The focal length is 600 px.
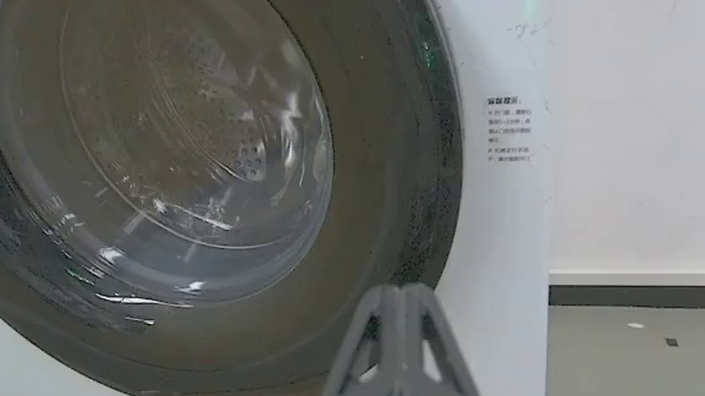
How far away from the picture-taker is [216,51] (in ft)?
1.652

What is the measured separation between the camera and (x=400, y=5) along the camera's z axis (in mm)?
373

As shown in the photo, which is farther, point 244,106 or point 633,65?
point 633,65

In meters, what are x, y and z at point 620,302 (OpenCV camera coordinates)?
(0.466, 0.181, 1.002)

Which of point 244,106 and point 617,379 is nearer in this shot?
point 244,106

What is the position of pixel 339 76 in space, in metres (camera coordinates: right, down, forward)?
(-0.009, -0.081, 0.420)

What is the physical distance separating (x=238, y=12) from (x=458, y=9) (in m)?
0.170

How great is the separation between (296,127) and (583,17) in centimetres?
55.7

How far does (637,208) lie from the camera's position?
0.942 meters

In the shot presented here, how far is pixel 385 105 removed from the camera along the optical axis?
0.411 metres

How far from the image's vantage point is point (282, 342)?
0.515 m

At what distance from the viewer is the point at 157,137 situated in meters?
0.560

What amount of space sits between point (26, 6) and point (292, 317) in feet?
1.076

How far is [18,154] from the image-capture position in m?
0.561

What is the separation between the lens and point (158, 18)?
0.500 m

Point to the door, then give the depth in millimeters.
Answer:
[153,122], 554 millimeters

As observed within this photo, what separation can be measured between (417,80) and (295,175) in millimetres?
177

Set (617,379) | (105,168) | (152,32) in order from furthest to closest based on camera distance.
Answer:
(617,379)
(105,168)
(152,32)
